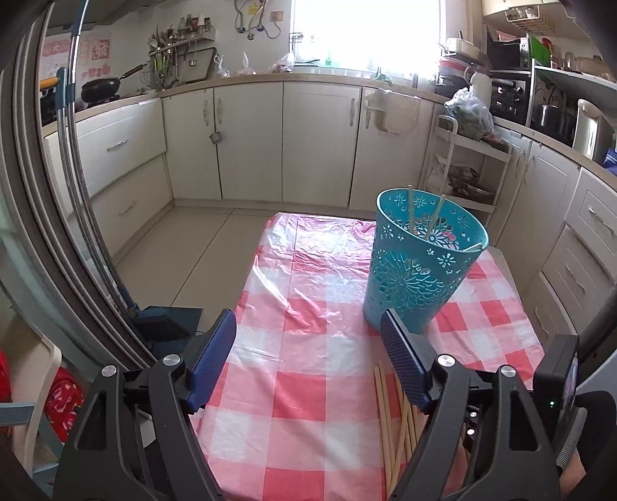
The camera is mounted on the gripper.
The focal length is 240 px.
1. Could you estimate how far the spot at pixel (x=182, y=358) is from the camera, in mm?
71 mm.
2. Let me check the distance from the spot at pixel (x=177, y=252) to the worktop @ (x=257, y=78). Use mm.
946 mm.
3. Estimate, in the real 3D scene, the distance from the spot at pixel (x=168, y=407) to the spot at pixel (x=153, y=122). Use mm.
1411 mm.
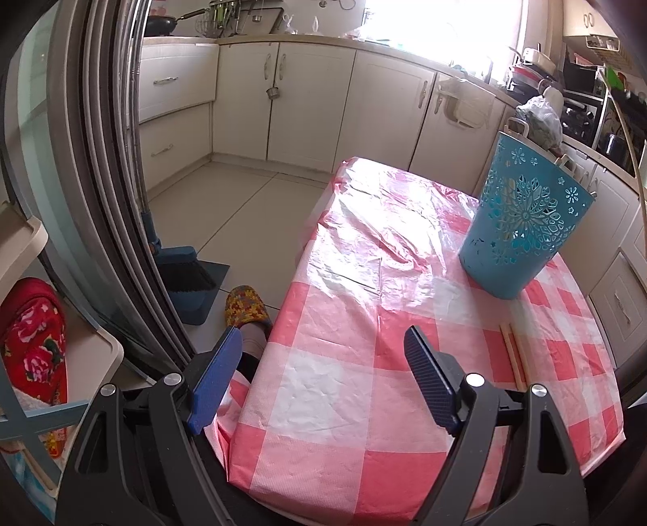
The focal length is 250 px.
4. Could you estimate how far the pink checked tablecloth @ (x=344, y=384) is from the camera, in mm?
139 mm.
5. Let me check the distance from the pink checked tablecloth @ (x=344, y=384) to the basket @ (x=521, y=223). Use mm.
210 mm.
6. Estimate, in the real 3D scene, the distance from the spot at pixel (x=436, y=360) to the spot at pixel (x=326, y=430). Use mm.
76 mm.
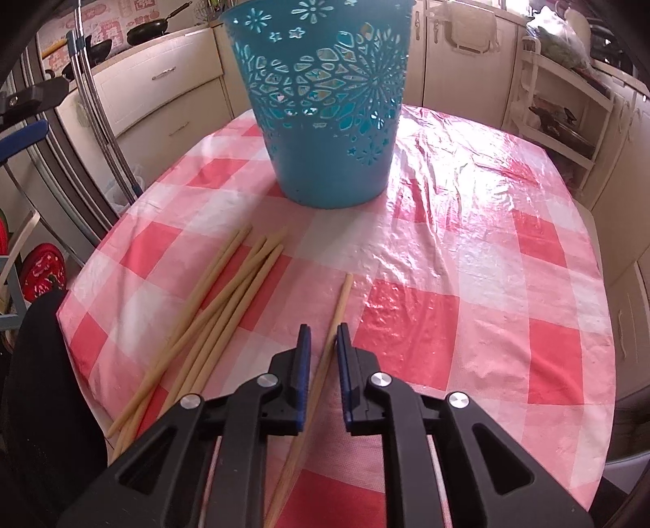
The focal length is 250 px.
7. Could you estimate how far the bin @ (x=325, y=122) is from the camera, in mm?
126 mm.
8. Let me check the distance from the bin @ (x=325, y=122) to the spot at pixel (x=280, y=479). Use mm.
189 mm.
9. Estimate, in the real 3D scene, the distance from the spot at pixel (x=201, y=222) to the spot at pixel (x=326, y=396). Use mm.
172 mm.
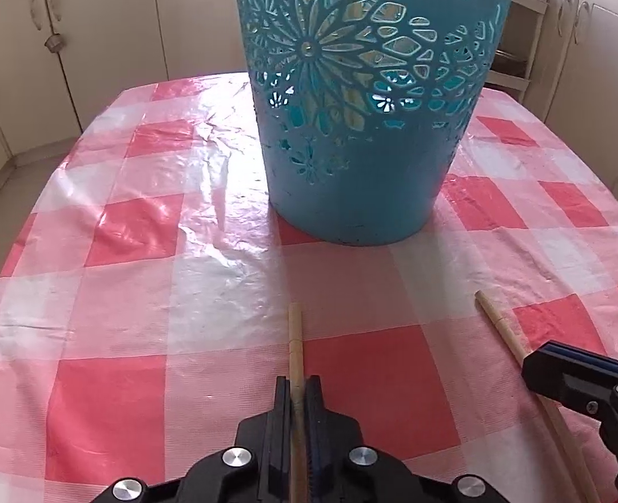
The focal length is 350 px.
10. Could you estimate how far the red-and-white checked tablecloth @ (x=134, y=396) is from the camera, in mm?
118 mm.
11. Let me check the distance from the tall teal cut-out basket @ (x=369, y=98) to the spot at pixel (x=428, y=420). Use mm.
122 mm.
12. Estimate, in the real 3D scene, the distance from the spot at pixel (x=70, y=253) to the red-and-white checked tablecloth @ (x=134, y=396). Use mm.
104 mm.
